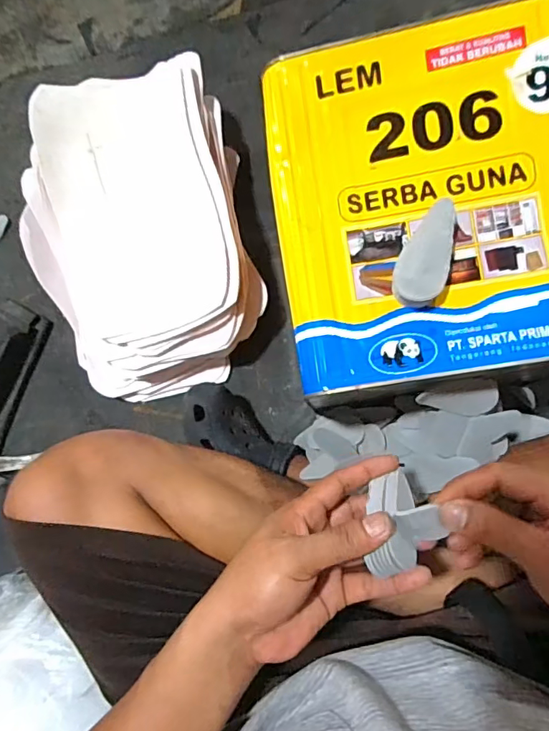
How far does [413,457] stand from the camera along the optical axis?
0.45 m

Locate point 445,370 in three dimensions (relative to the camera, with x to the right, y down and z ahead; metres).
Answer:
(0.120, 0.006, 0.348)

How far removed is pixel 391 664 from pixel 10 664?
0.38 metres

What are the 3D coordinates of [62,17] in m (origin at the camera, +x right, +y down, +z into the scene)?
(-0.290, -0.467, 0.724)

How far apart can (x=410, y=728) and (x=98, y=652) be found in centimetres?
24.7

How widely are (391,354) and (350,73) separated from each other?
21.1cm

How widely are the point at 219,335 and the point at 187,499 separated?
0.20m

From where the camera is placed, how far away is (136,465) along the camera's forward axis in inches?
15.37

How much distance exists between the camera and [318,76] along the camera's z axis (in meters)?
0.39

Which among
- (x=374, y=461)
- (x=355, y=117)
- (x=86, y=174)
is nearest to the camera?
(x=374, y=461)

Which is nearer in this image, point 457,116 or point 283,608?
point 283,608

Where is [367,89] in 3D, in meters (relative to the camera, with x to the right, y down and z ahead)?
(0.069, -0.200, 0.391)

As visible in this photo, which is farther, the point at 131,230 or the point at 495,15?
the point at 131,230

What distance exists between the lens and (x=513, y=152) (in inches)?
14.77

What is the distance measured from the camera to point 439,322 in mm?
357

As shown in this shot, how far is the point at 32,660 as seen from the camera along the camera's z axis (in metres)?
0.45

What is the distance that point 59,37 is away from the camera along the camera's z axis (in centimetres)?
72.3

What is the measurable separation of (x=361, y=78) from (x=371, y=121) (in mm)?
31

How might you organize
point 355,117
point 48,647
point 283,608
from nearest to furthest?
point 283,608
point 355,117
point 48,647

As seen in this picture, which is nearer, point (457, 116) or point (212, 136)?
point (457, 116)

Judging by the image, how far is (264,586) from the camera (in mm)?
279

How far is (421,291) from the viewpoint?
0.34m

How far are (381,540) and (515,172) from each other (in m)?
0.28
